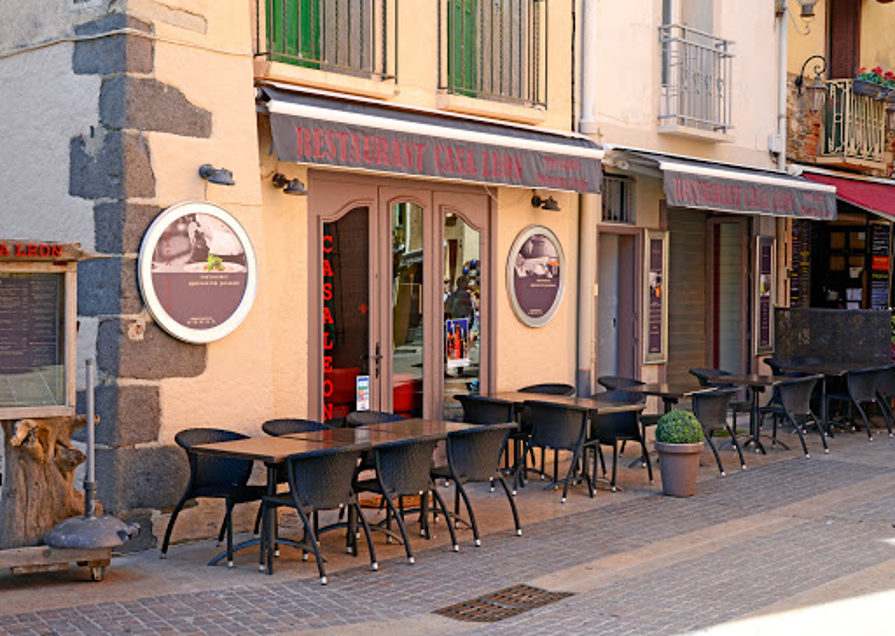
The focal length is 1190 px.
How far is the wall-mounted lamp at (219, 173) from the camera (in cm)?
857.8
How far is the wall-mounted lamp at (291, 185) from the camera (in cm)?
948.4
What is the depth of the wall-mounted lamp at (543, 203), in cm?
1231.2
